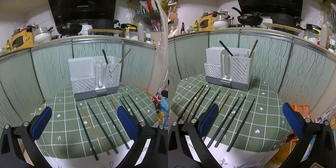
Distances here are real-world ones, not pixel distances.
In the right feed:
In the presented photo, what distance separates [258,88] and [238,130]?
0.245 m

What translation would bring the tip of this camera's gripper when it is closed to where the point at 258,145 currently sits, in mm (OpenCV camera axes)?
(24, 149, 53)

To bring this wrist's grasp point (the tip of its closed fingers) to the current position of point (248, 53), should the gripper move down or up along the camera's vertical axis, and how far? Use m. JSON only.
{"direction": "up", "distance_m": 0.182}

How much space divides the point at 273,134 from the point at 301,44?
1.876ft

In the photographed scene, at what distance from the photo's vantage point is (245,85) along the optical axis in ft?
1.200

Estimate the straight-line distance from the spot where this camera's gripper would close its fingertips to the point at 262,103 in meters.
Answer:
0.213

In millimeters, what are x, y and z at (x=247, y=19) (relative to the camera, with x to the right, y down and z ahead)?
(-47, -709, 653)

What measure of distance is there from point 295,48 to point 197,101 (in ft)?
2.186

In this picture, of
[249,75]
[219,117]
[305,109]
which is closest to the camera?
[219,117]

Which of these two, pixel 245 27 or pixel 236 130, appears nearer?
pixel 236 130

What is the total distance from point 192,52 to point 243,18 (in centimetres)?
67.3

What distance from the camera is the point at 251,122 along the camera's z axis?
9.96 inches

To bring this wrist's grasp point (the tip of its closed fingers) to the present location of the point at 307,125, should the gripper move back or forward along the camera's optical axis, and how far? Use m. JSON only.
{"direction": "back", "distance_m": 0.072}

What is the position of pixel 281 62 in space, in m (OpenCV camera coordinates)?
(0.230, -0.171, 0.577)

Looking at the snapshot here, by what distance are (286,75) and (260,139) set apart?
0.525 m

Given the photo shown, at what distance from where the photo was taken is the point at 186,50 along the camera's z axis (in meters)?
0.555

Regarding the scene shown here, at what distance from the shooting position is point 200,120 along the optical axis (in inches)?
2.53

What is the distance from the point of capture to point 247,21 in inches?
27.08

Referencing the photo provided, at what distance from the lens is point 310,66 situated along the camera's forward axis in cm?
47.2

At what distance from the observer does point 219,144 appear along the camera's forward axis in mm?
167

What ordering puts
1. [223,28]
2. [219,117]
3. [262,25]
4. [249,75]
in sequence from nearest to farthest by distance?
[219,117] → [249,75] → [223,28] → [262,25]

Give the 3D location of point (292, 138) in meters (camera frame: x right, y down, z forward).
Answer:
(0.322, 0.435, 0.456)

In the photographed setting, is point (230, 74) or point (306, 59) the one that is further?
point (306, 59)

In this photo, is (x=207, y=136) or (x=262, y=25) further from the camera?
(x=262, y=25)

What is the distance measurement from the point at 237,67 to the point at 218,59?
0.104 metres

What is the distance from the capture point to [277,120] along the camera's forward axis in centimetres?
26.1

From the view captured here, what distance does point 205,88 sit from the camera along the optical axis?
0.350 meters
